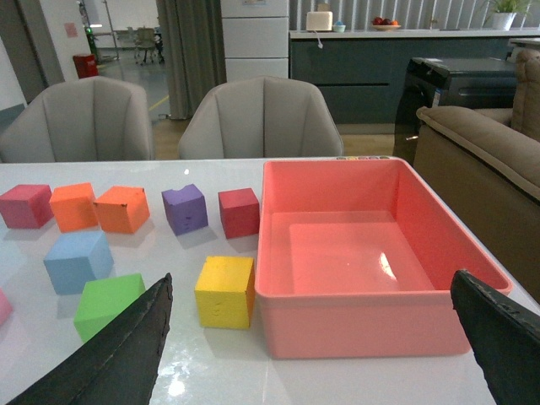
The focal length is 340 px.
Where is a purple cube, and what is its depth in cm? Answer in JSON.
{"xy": [184, 204], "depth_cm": 55.4}
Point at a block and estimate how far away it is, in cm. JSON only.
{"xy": [225, 283], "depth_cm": 38.4}
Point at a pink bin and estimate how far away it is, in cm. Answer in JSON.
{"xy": [363, 251], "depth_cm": 53.0}
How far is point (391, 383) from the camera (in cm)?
34.3
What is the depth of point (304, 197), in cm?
61.8
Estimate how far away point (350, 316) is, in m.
0.323
